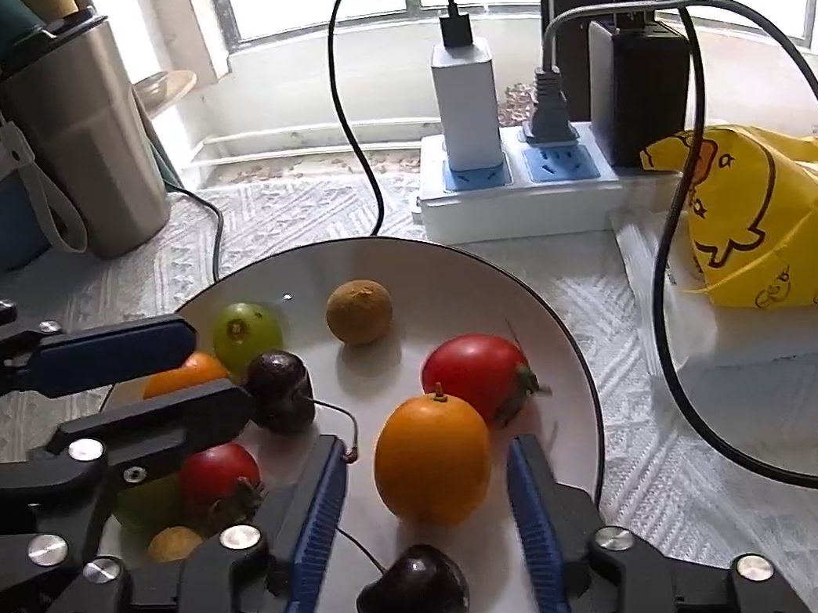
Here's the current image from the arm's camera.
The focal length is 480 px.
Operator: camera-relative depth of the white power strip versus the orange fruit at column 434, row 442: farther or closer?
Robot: Farther.
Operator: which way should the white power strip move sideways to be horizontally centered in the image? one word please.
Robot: Left.
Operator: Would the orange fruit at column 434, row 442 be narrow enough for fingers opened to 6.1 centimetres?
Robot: Yes.
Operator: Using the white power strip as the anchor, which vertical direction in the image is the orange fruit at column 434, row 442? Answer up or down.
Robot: Down.
